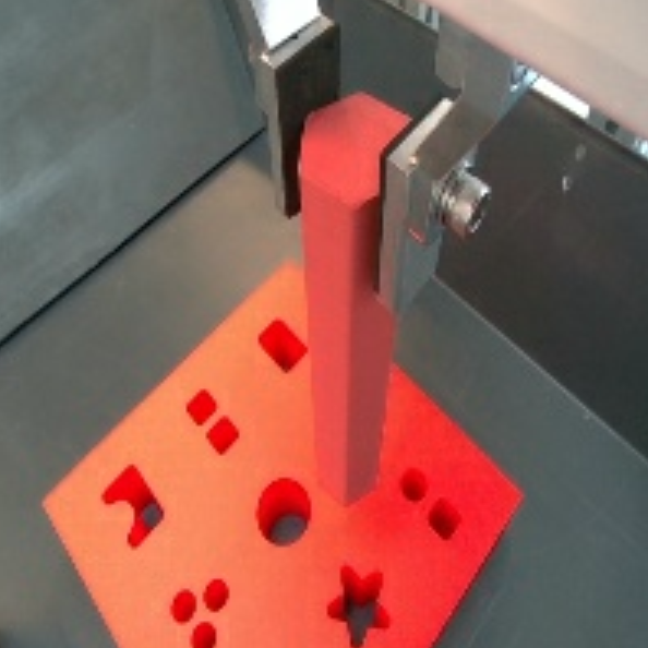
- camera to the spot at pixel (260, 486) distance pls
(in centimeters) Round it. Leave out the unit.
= 34
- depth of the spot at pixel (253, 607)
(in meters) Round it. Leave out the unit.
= 0.31
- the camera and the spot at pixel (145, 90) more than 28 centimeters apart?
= yes
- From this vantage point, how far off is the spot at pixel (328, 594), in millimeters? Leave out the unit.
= 311
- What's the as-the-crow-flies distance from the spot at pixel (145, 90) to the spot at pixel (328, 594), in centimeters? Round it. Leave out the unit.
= 41
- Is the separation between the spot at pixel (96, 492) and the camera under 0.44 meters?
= yes
